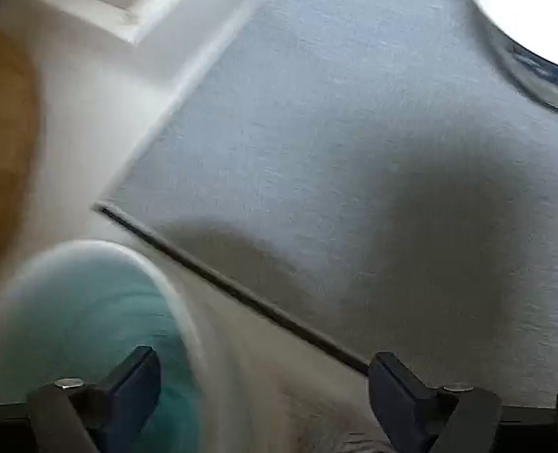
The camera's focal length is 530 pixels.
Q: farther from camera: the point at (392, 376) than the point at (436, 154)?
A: no
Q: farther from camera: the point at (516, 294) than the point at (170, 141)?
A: no
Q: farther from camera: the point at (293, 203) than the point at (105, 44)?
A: no
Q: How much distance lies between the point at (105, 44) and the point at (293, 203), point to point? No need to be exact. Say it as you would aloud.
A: one hundred fifty-six millimetres
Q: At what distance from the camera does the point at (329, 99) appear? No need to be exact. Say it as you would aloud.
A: two hundred sixty-nine millimetres
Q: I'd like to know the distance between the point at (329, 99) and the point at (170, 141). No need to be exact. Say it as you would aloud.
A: eighty-six millimetres
